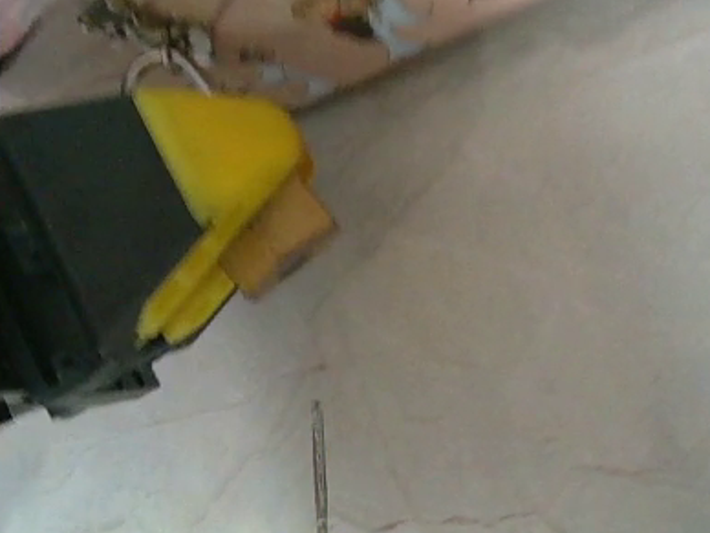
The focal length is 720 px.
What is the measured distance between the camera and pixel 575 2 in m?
0.19

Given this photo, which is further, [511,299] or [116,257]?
[511,299]

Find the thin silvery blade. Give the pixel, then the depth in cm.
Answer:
(322, 473), 21.3 cm

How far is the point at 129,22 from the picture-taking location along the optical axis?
0.624 feet

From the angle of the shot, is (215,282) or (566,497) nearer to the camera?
(566,497)

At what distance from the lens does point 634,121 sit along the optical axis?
17.2 cm

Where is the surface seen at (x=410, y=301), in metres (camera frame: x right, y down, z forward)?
(0.016, 0.010, 0.207)

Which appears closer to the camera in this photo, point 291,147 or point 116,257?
point 116,257

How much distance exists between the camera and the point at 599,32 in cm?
18.3

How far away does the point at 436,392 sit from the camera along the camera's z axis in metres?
0.19

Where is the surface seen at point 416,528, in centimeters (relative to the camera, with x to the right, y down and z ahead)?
(1.7, 7.1, 19.0)

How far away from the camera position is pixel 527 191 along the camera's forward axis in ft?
0.61

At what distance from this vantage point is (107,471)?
30.4 cm

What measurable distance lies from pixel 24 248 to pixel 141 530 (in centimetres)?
16.3

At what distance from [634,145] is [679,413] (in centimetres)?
6.2

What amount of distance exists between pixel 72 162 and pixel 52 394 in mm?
52

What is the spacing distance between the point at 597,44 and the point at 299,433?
0.14 m

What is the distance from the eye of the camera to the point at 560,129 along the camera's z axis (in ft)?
0.61
